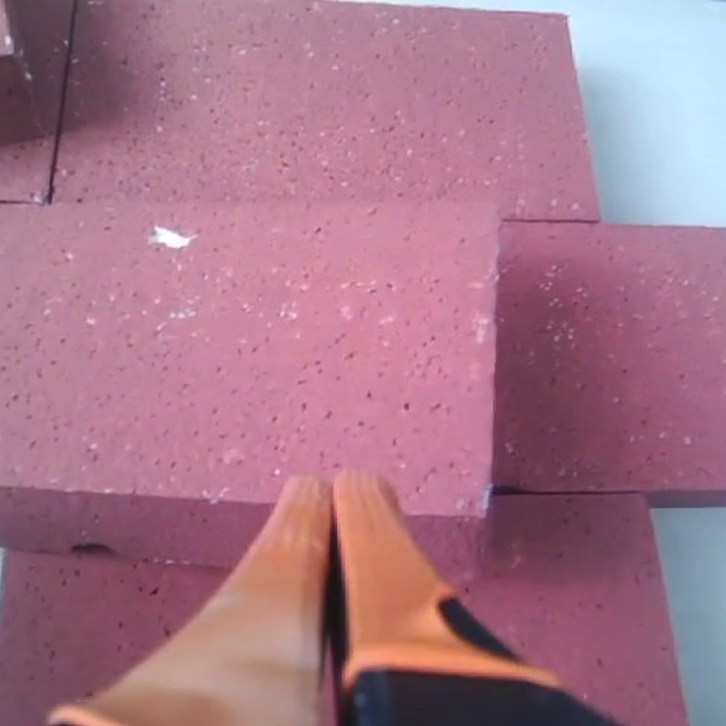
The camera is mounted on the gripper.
Prompt: the brick at (239, 99) less than 12 cm from the end effector fingertips
Response: No

Prompt: For the propped dark-red paver at (105, 374), what's the left/right correction for the gripper?
Response: To line the gripper up with the propped dark-red paver at (105, 374), it needs to move 7.0 cm to the left.

Prompt: Would the propped dark-red paver at (105, 374) remain out ahead of the end effector after it moves 30 cm forward?
Response: No

